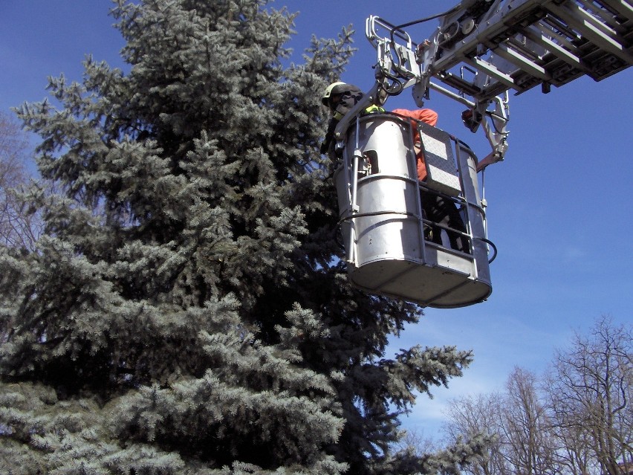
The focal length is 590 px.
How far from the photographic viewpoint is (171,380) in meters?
6.70

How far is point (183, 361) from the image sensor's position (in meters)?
6.93

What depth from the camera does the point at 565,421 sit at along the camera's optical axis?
25938 millimetres

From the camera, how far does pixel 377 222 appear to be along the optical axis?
5.52m

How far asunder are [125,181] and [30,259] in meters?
1.46

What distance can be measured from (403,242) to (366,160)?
3.39ft

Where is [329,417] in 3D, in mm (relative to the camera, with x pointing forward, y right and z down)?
(5871, 129, 1779)

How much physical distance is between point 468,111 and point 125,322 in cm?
451

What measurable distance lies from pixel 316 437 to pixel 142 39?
6.07 meters

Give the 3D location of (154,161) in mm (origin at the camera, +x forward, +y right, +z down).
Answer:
(7160, -1950, -914)

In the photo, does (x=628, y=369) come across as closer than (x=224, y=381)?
No

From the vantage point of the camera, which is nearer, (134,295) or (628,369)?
(134,295)

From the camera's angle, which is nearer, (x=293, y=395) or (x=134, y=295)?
(x=293, y=395)

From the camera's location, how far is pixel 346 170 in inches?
238

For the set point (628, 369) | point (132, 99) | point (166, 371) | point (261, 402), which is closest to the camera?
point (261, 402)

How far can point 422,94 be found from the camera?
20.0 ft

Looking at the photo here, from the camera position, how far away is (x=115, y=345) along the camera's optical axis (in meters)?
6.77

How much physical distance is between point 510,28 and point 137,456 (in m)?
5.15

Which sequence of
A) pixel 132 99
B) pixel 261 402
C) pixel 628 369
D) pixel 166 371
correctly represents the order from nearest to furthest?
pixel 261 402
pixel 166 371
pixel 132 99
pixel 628 369

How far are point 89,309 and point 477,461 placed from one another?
5580 millimetres

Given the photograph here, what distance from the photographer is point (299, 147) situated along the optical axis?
9211 mm

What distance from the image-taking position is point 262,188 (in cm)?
737

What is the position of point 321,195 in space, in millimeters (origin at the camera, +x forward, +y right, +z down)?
(8062, 66, -575)
